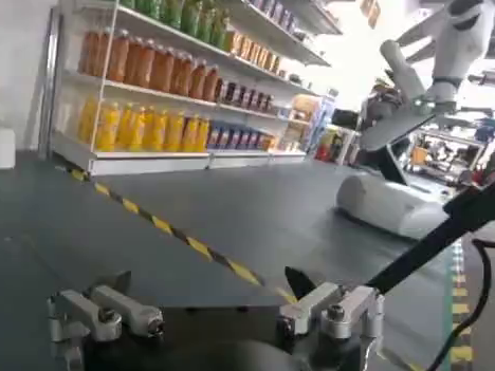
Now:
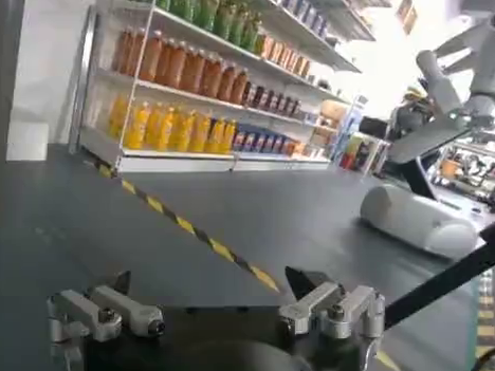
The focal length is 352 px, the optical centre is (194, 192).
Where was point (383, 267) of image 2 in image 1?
[360, 254]
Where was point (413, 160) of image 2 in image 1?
[383, 147]
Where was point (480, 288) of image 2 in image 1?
[453, 267]
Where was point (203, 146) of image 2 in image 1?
[178, 145]
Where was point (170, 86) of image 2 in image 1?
[140, 85]
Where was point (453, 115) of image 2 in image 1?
[418, 102]
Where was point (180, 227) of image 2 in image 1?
[156, 227]
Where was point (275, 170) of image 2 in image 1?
[252, 166]
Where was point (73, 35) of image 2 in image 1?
[36, 37]
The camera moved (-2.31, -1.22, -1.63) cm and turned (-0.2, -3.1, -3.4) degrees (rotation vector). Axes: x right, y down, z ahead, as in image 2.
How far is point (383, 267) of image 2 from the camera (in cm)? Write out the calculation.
In image 1: (360, 254)
Lens distortion: small
With the camera's turn undone = (360, 254) rotated by (0.2, 3.1, 3.4) degrees = (380, 265)
Disparity in x = 380 - 383 = -3 px, too small to triangulate
Estimated depth ≈ 154.1 cm
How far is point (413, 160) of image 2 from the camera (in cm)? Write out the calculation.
In image 1: (383, 147)
Lens distortion: small
With the camera's turn undone = (383, 147) rotated by (0.2, 3.1, 3.4) degrees = (411, 157)
Disparity in y = 157 - 160 = -3 px, too small to triangulate
Estimated depth ≈ 201.4 cm
